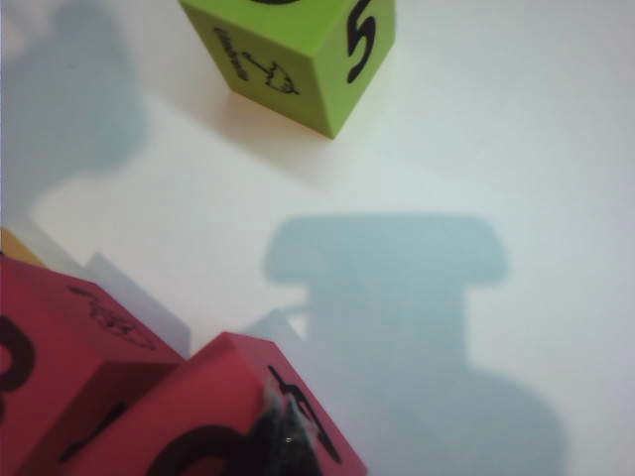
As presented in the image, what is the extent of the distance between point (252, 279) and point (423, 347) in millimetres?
65

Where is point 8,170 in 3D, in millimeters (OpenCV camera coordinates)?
(-137, -29, 197)

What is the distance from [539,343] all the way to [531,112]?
8.4cm

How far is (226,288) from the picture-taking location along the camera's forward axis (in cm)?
16.8

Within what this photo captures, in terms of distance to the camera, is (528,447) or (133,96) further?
(133,96)

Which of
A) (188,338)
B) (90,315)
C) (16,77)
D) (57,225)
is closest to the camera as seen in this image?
(90,315)

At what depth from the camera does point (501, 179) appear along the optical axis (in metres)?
0.16

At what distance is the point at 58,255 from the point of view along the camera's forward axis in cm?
18.2

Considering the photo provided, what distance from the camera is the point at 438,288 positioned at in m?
0.16

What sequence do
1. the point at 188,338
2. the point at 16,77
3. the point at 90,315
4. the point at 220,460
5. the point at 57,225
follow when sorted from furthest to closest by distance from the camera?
the point at 16,77 → the point at 57,225 → the point at 188,338 → the point at 90,315 → the point at 220,460

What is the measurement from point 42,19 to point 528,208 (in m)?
0.24

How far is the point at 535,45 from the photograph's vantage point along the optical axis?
17.6 centimetres

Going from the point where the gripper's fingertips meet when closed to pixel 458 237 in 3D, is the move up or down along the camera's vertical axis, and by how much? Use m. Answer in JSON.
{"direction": "up", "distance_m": 0.037}

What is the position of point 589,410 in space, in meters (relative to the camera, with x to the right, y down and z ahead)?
(0.082, 0.054, 0.139)

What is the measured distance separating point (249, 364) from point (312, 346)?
1.89 inches

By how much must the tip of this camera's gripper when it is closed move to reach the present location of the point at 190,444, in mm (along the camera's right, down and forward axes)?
(-22, 11, 10)

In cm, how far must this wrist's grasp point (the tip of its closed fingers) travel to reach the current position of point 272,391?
1.6

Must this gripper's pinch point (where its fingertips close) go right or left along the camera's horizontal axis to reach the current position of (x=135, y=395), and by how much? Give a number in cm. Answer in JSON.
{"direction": "left", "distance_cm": 4.9}

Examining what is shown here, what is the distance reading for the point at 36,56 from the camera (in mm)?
213

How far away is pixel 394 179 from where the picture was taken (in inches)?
6.68

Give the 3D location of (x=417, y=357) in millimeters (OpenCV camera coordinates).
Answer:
(31, 41, 151)

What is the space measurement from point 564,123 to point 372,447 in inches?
5.22

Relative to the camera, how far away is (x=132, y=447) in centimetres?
10.7

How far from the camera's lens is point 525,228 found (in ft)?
0.52

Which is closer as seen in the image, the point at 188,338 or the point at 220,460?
the point at 220,460

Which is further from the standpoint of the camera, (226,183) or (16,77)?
(16,77)

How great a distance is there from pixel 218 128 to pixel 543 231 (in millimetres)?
130
